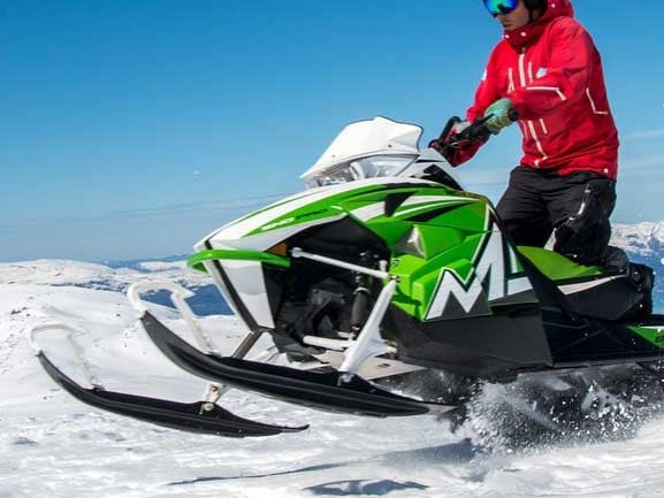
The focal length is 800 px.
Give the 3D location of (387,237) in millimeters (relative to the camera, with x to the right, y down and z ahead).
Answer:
(255, -55, 3761)

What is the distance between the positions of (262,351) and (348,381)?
0.59m

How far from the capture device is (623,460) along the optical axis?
410 centimetres

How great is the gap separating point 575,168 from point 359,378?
7.39 ft

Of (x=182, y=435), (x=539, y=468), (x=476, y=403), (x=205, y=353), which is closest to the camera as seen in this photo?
(x=205, y=353)

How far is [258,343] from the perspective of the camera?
392cm

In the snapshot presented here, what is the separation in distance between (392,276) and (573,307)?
1.60 meters

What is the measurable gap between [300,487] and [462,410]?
1203mm

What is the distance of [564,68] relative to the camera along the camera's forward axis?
4.51 metres

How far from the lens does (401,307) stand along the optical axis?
3693 millimetres

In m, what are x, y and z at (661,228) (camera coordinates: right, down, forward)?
(3.22, -0.21, 8.05)

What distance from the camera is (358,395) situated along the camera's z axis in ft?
11.4

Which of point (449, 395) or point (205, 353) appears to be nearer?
point (205, 353)

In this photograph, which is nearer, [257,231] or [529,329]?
[257,231]

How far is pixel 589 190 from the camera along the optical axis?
16.0 feet

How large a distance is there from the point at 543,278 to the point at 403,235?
1153 mm

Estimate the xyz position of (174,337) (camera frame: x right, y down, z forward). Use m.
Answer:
(-0.66, 0.37, 3.36)

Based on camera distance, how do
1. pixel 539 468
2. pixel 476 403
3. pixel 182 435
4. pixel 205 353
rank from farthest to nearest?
pixel 182 435, pixel 476 403, pixel 539 468, pixel 205 353

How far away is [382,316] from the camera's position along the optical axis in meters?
3.52

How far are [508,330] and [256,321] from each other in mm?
1307

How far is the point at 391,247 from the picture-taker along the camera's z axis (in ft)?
12.4

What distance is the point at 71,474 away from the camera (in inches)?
186

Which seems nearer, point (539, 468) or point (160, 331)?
point (160, 331)
